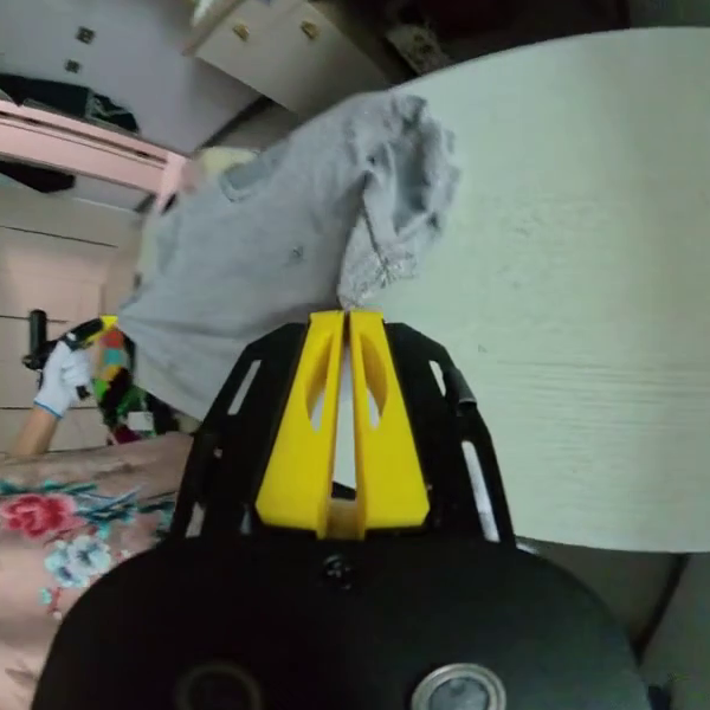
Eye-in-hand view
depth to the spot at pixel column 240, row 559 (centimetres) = 5.0
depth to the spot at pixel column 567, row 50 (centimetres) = 16.6
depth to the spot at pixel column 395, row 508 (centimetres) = 6.4
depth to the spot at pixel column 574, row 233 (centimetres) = 19.4
